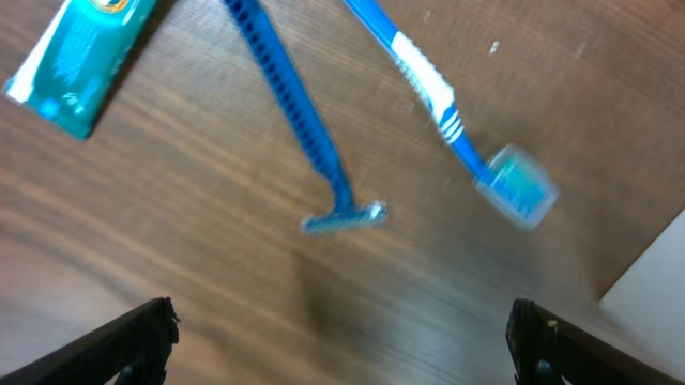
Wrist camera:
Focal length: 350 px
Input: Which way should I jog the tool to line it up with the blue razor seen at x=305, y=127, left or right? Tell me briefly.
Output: Confirmed: left.
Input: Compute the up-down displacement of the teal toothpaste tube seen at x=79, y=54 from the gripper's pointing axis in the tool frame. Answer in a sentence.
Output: That's 6.2 cm up, gripper frame.
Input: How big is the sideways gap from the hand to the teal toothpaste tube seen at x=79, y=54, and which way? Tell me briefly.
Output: 10.8 cm to the left, more or less.
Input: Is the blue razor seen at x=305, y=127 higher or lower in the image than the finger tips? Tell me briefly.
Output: In the image, the blue razor seen at x=305, y=127 appears higher than the finger tips.
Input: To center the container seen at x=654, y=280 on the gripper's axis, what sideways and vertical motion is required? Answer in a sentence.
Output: Move the gripper 17.0 cm to the right and 5.3 cm down.
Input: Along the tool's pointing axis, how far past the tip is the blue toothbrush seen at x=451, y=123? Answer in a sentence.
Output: That'd be 7.9 cm.
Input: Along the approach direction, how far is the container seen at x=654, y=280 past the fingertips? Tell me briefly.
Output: 7.7 cm forward.
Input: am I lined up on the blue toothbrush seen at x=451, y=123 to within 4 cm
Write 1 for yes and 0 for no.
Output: 0
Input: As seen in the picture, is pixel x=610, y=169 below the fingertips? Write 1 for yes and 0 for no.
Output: 0.
